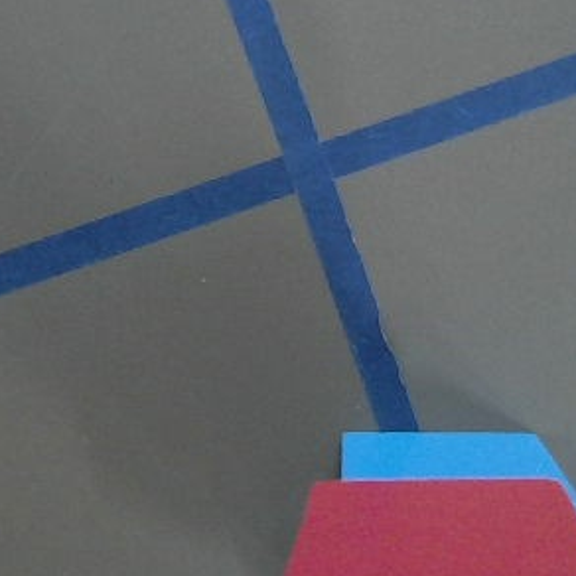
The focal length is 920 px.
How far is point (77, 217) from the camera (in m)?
0.231
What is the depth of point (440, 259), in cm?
23.4
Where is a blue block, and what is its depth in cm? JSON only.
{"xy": [375, 456], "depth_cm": 21.8}
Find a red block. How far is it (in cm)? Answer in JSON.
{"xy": [399, 561], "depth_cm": 14.1}
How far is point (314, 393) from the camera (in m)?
0.234
